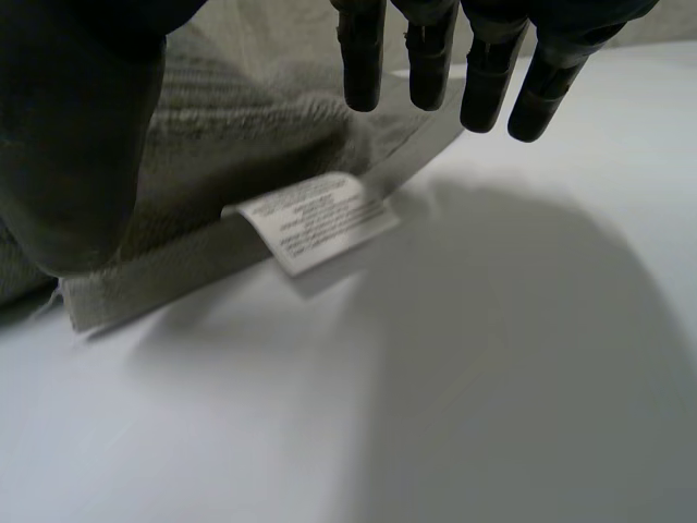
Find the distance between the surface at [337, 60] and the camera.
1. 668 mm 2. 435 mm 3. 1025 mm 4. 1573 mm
1
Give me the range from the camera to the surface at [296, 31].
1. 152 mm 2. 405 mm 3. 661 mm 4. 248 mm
3
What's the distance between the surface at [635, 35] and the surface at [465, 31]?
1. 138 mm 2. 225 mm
2
